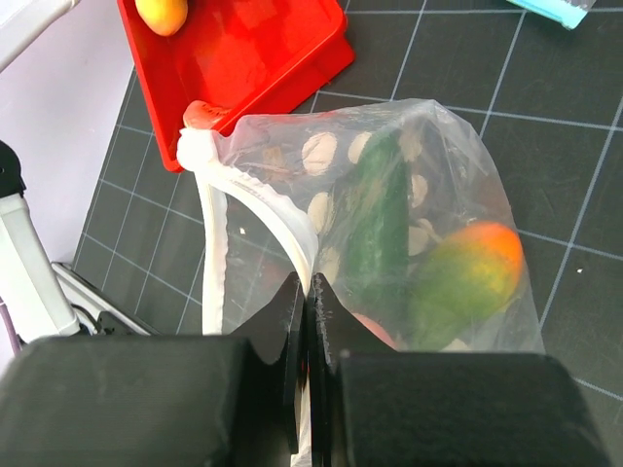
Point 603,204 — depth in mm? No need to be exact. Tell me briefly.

It's about 325 millimetres away.

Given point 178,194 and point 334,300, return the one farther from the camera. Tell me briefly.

I'd go with point 178,194.

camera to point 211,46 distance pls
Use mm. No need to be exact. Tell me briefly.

Somewhere near 599 millimetres.

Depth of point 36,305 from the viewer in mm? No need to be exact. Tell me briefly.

Around 441 millimetres.

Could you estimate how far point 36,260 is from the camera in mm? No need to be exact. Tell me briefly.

Looks like 428 millimetres.

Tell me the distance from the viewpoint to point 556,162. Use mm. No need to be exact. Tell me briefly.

Roughly 347 millimetres from the viewpoint.

